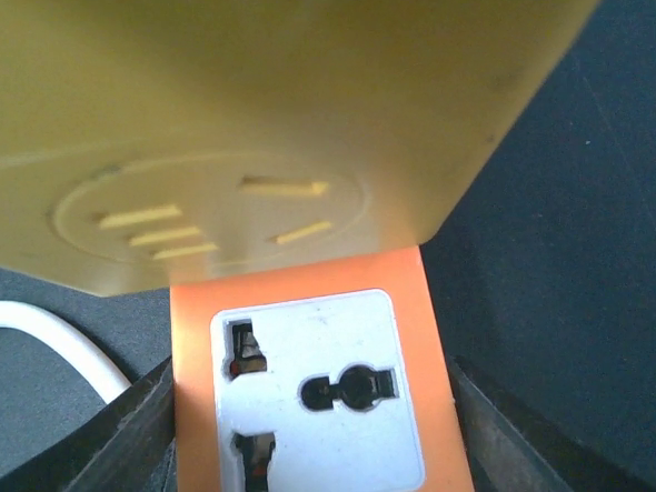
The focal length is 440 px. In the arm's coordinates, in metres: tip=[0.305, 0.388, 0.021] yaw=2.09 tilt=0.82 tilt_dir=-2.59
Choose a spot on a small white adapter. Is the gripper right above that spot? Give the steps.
Small white adapter: pixel (309, 372)
Where the gripper would land: (319, 378)
Gap right in the image ≈ 0.000 m
Gap up in the image ≈ -0.001 m
Image right, in the arm's axes = (cos(yaw), sin(yaw)) = (cos(2.09), sin(2.09)) = (-0.496, 0.868)
Image up, in the arm's axes = (-sin(yaw), cos(yaw)) = (-0.868, -0.496)
Move = gap right × image right + gap up × image up = 0.000 × (-0.496, 0.868) + (-0.001) × (-0.868, -0.496) = (0.001, 0.000) m
New position = tip + move = (0.305, 0.388) + (0.001, 0.000) = (0.306, 0.388) m
Distance to move = √(0.001² + 0.000²) = 0.001 m
Lined up (within 0.02 m)? 0.001 < 0.02, so yes
